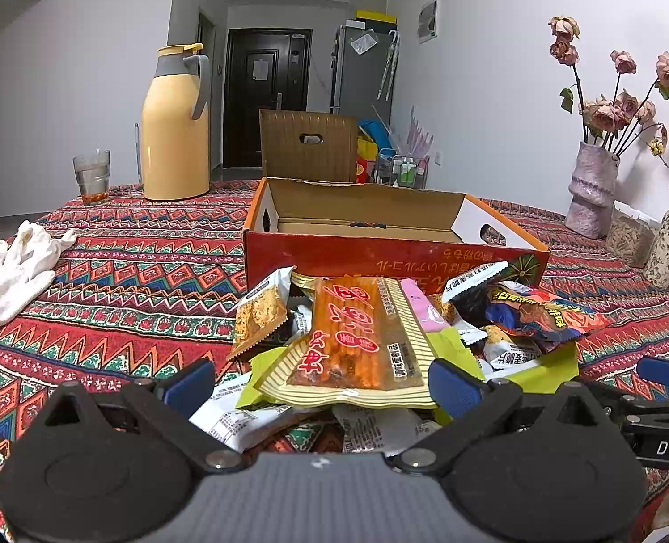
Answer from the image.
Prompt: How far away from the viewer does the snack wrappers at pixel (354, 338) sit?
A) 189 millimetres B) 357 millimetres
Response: A) 189 millimetres

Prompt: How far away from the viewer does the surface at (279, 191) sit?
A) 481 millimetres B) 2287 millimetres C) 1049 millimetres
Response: A) 481 millimetres

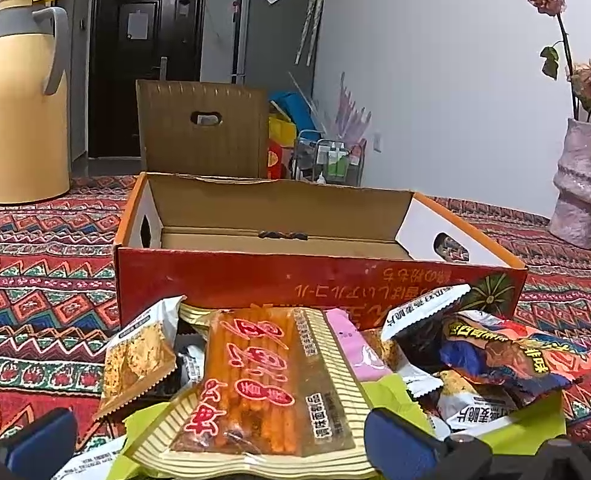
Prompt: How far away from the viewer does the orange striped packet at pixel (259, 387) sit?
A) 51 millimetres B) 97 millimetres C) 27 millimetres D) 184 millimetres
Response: D) 184 millimetres

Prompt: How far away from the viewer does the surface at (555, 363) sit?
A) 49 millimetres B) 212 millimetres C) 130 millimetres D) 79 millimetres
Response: B) 212 millimetres

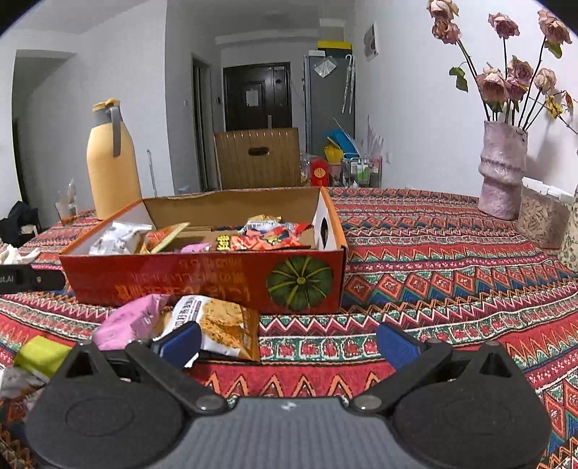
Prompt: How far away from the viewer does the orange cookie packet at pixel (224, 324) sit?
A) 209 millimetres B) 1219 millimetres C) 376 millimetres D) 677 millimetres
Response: A) 209 millimetres

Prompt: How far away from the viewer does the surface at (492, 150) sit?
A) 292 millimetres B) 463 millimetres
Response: B) 463 millimetres

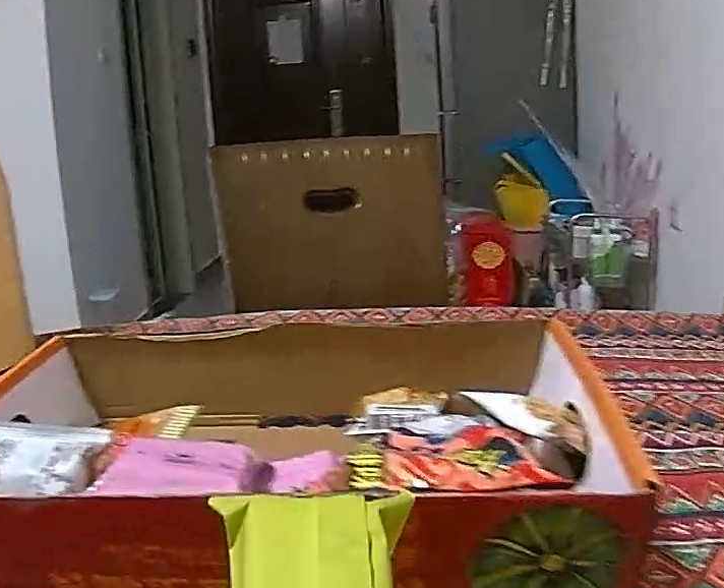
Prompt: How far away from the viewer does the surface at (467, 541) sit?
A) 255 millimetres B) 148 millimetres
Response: A) 255 millimetres

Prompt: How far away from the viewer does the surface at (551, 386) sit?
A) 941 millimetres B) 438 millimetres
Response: B) 438 millimetres

